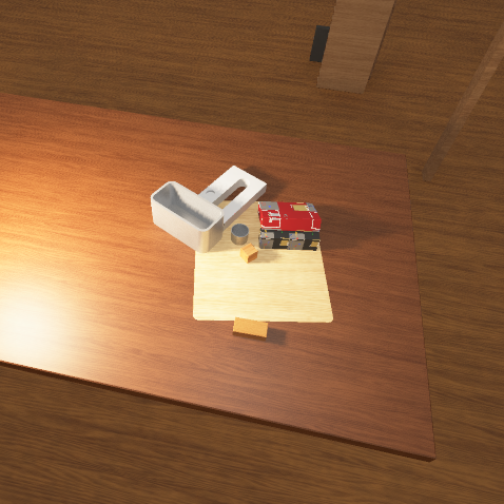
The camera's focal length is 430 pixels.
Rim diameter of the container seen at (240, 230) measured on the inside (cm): 3.7 centimeters
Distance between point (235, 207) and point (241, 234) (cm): 6.9 centimeters
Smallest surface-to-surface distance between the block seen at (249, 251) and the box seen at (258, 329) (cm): 14.5 centimeters
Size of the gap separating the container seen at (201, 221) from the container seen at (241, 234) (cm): 1.9 centimeters
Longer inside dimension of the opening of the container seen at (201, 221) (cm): 15.2 centimeters
